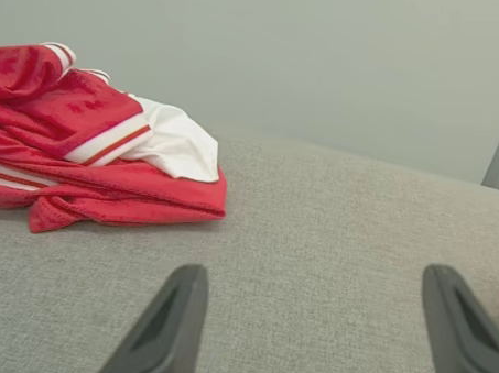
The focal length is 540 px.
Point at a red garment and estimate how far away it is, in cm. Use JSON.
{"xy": [1, 102], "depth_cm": 33.4}
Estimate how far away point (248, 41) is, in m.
0.78
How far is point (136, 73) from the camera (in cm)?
81.6
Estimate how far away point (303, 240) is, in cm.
36.4
